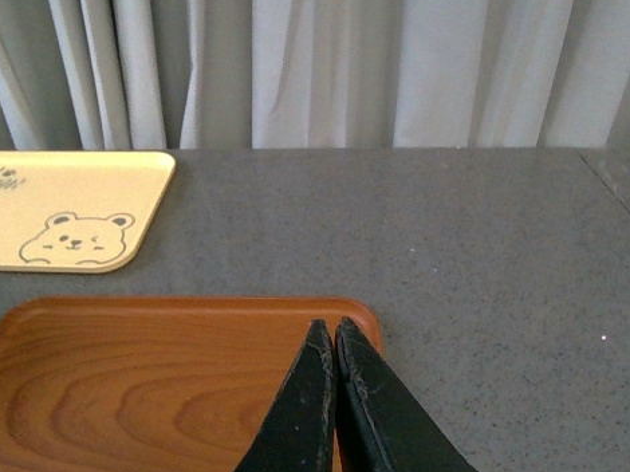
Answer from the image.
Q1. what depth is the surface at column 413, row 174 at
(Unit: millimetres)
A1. 644 mm, roughly.

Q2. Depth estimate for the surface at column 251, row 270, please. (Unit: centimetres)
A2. That's 49.3 cm.

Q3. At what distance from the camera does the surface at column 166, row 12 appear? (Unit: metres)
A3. Its depth is about 0.595 m.

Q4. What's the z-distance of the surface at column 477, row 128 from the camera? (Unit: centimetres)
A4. About 67.5 cm.

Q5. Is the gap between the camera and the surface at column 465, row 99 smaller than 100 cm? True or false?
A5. true

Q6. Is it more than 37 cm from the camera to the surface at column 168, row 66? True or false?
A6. true

